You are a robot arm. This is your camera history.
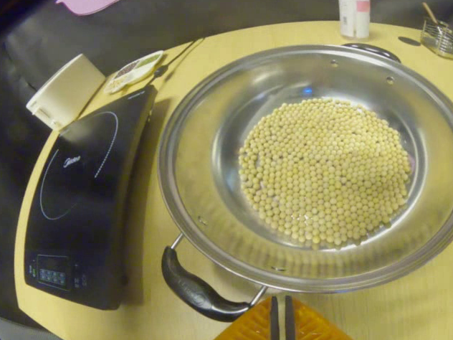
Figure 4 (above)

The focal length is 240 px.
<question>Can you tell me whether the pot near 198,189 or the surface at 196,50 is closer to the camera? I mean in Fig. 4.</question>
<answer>pot near 198,189</answer>
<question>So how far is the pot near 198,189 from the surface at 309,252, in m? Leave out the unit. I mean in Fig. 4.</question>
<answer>0.118</answer>
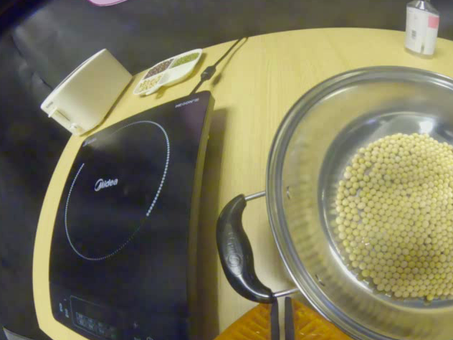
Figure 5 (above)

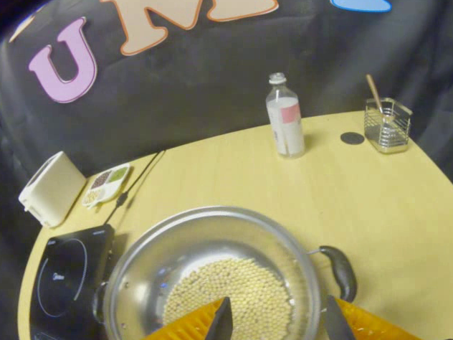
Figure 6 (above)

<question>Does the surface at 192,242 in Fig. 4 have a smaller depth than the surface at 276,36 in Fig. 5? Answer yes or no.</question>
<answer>yes</answer>
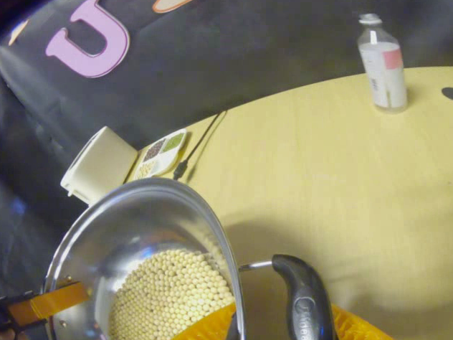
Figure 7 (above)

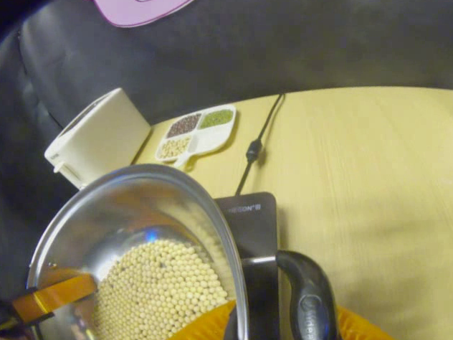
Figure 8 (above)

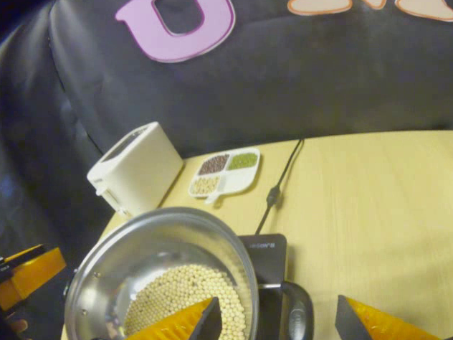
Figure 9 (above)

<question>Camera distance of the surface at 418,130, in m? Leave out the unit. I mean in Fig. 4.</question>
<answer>0.175</answer>
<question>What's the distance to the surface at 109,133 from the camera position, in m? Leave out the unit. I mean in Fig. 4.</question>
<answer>0.305</answer>
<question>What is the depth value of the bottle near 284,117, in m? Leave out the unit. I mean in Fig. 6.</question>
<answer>0.406</answer>
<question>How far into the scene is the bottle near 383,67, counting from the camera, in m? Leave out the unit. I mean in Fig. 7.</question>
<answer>0.240</answer>
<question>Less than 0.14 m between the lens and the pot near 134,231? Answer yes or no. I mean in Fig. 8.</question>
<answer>no</answer>
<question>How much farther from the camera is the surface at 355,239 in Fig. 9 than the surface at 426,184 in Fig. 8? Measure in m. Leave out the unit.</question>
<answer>0.063</answer>
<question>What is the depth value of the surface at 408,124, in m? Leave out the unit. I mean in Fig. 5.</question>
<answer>0.194</answer>
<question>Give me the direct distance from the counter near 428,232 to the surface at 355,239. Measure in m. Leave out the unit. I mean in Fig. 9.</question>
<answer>0.116</answer>
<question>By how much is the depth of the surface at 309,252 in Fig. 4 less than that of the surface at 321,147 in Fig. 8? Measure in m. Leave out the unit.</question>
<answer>0.156</answer>
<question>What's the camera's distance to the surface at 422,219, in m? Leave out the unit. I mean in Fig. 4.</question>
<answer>0.133</answer>
